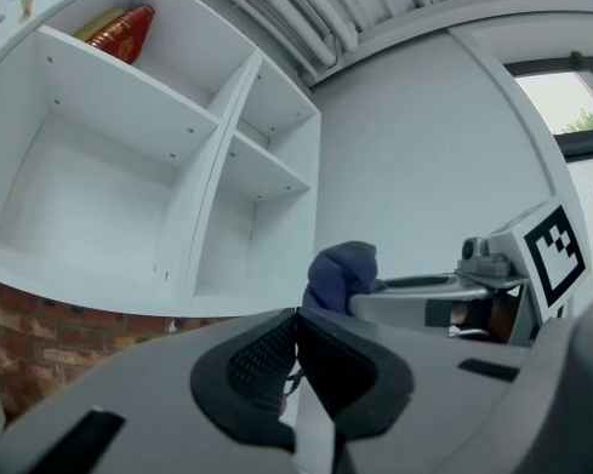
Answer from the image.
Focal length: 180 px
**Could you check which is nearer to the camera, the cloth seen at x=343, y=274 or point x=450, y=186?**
cloth seen at x=343, y=274

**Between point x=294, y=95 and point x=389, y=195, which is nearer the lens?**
point x=294, y=95

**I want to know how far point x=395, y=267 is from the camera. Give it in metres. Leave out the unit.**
0.633

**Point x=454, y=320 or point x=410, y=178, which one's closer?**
point x=454, y=320

